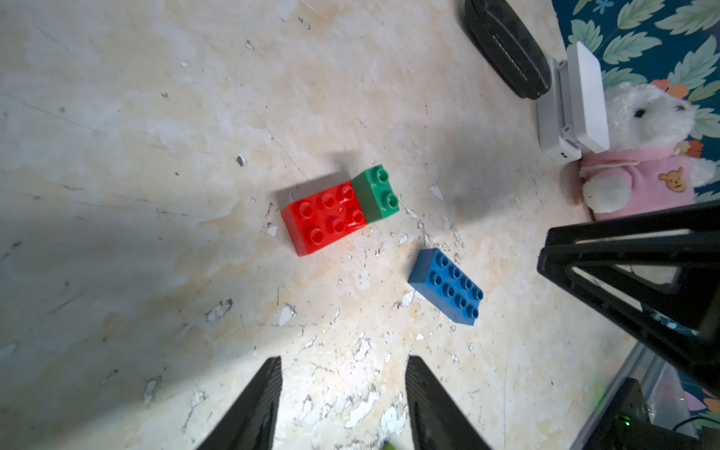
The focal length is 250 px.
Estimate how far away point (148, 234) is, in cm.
13.4
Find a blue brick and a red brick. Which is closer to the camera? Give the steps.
Blue brick: pixel (447, 286), depth ≈ 19.9 cm
Red brick: pixel (325, 217), depth ≈ 16.4 cm
Comparison: 16.4 < 19.9
Closer: red brick
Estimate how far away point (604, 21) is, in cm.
50.6
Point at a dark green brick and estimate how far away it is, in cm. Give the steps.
Pixel: (375, 195)
Opposite edges: (366, 170), (385, 218)
Size in pixels = √((385 − 366)² + (218 − 170)²) = 52 px
Actual size ≈ 3.2 cm
Distance = focal length × actual size / size in pixels = 250 × 3.2 / 52 = 15.4 cm
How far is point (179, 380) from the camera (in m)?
0.129
